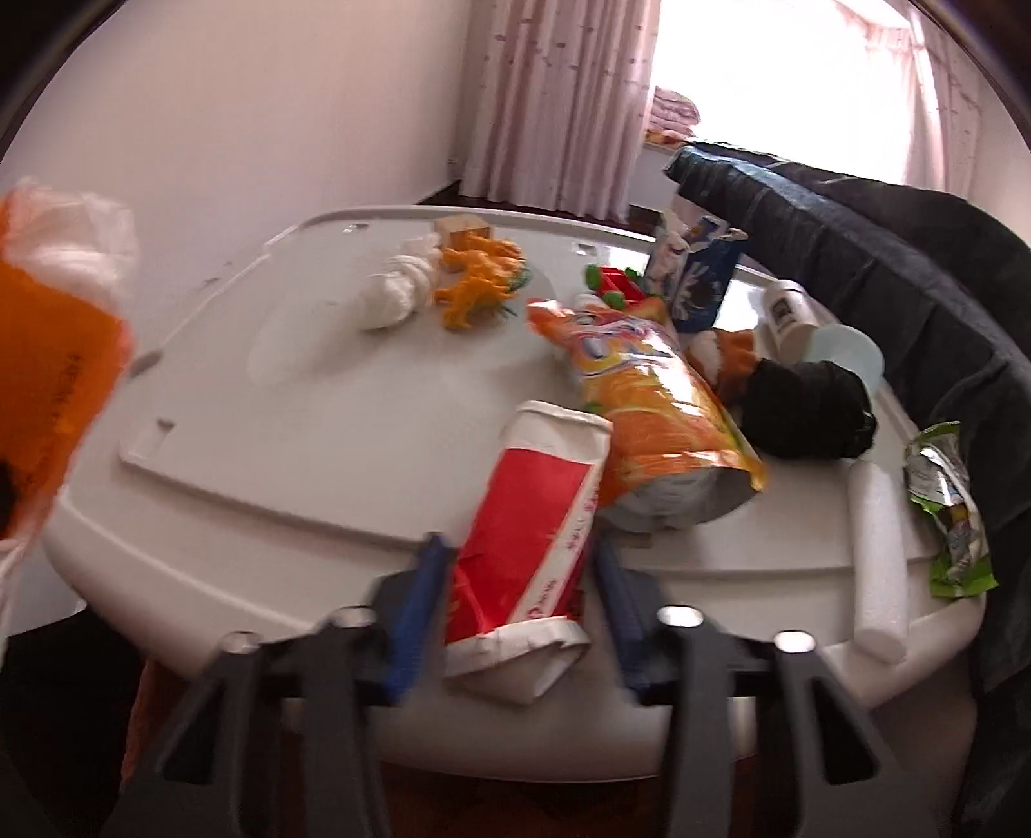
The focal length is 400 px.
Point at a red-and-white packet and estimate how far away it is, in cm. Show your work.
Location: (528, 543)
Opposite edges: (462, 545), (582, 559)
Span in the image = sqrt((582 - 462)**2 + (559 - 545)**2) = 121 px
Actual span ~ 3.1 cm
Distance from the camera = focal length * actual span / span in the image = 400 * 3.1 / 121 = 10.2 cm
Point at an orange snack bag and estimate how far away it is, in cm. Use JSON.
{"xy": [665, 412], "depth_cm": 12.7}
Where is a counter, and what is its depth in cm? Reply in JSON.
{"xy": [270, 412], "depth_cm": 15.6}
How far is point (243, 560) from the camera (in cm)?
10.9
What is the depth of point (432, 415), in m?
0.167
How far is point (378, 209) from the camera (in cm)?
35.5
